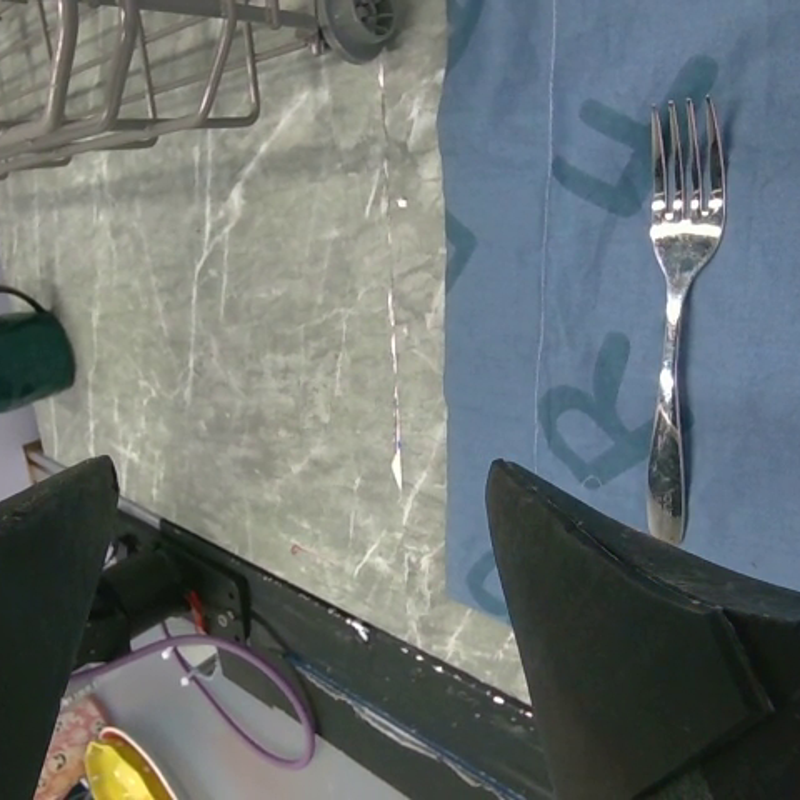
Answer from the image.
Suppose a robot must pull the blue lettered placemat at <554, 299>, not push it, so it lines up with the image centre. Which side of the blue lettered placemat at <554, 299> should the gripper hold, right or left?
left
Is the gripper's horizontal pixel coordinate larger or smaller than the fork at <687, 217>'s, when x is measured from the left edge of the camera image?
smaller
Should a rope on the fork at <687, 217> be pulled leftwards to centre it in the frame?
yes
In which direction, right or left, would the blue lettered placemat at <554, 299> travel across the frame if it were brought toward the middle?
left
